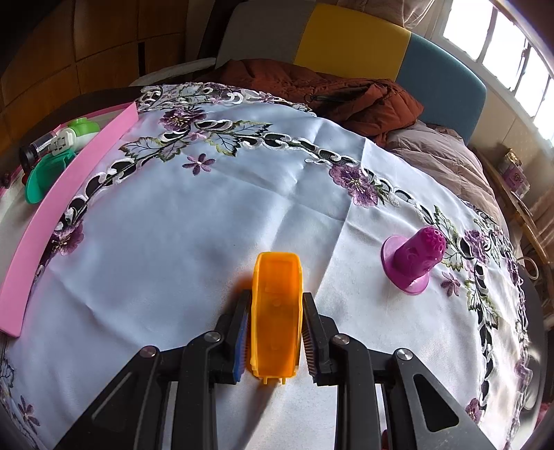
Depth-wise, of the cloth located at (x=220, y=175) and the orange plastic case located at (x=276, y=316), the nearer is the orange plastic case.
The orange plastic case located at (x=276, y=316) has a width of 2.4 centimetres.
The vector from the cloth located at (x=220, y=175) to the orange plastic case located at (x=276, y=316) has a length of 12.6 centimetres.
